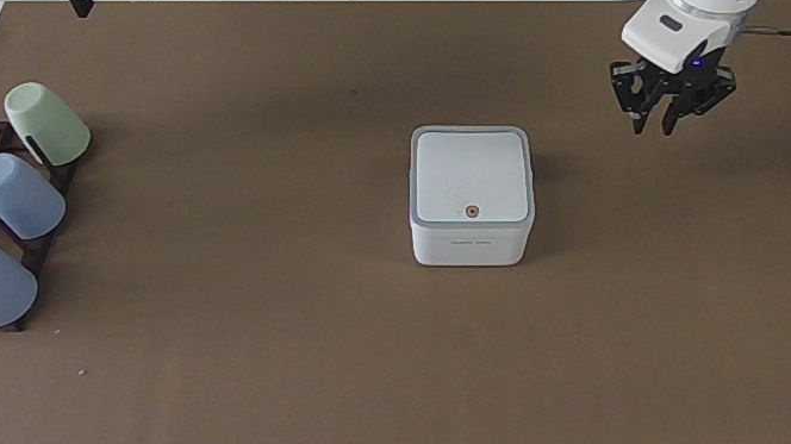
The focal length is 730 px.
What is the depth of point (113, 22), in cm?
120.7
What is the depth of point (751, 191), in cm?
103.0
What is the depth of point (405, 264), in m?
0.96
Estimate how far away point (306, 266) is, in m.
0.95
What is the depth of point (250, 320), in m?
0.91
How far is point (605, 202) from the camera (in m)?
1.02
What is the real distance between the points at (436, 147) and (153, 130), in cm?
44.9
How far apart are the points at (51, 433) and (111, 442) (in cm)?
7.0
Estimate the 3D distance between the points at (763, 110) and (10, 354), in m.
1.08
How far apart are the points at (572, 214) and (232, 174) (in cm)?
48.1
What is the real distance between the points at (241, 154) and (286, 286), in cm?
22.3
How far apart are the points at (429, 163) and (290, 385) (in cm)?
30.9
